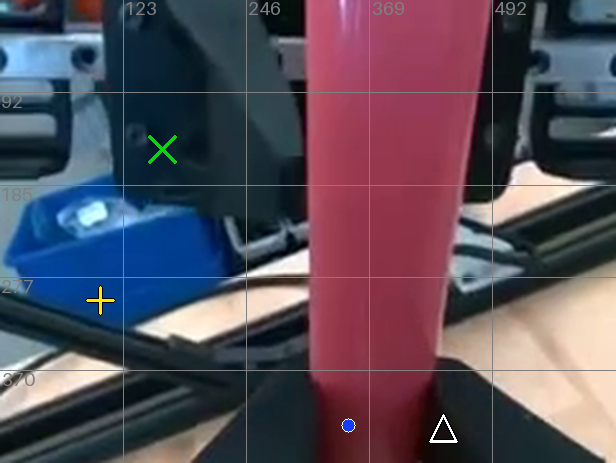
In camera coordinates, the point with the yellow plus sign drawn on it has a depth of 220.6 centimetres.
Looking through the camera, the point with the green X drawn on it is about 17.1 centimetres away.
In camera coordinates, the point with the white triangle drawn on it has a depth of 8.9 centimetres.
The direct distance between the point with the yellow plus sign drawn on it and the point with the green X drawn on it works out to 211.2 centimetres.
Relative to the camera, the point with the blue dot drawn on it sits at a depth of 9.9 centimetres.
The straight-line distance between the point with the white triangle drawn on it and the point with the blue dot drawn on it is 1.5 centimetres.
